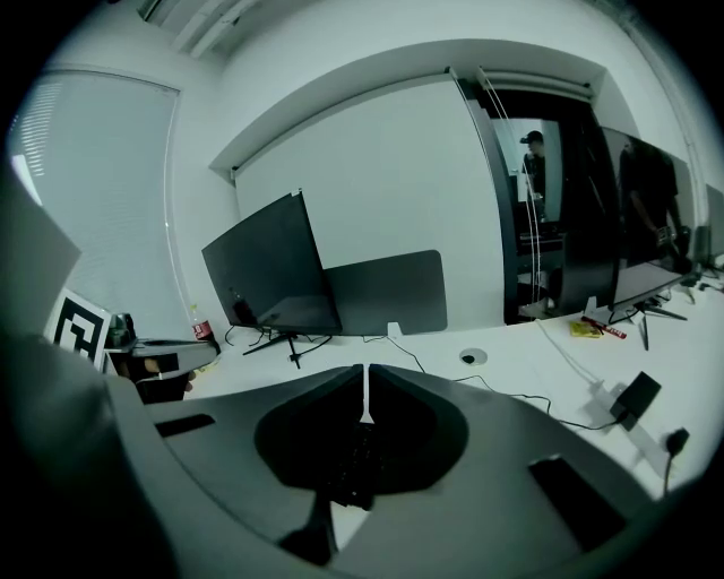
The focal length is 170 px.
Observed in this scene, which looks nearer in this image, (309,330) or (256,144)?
(309,330)

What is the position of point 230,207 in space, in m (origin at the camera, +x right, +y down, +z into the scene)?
(-0.846, -0.483, 0.862)

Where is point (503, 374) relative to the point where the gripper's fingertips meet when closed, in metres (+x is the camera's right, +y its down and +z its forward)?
(0.290, 0.132, 0.162)

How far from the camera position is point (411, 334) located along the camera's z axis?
503 mm

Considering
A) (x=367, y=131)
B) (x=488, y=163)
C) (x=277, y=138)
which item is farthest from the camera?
(x=277, y=138)

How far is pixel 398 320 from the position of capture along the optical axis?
1.630ft

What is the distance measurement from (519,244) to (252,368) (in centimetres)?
114.6

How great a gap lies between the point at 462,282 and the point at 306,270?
54.5cm

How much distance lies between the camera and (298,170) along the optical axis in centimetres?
68.9

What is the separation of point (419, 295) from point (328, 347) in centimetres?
33.7

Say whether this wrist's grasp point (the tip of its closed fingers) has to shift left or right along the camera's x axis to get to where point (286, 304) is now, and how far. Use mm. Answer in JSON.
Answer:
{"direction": "left", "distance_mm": 220}

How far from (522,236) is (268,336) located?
1206mm

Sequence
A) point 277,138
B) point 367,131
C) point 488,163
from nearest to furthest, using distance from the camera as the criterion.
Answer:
point 488,163
point 367,131
point 277,138

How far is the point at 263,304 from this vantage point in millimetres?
514

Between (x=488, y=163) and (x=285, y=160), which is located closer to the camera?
(x=488, y=163)

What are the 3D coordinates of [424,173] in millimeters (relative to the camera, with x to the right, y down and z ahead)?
(217, -401, 541)

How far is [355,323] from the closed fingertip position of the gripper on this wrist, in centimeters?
45.5

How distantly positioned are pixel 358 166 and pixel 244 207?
73.8 cm

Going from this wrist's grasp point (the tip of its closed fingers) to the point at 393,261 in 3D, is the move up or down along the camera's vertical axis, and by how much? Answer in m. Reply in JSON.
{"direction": "up", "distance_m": 0.113}

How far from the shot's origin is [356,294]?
1.691 ft

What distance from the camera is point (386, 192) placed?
0.602 meters

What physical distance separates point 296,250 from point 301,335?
1.386ft

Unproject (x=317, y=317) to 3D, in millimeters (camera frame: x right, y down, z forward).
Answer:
(-128, 88, 446)

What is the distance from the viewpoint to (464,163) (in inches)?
19.23

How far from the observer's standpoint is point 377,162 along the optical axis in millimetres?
580

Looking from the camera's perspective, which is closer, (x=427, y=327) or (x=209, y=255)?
(x=427, y=327)

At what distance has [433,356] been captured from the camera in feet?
1.290
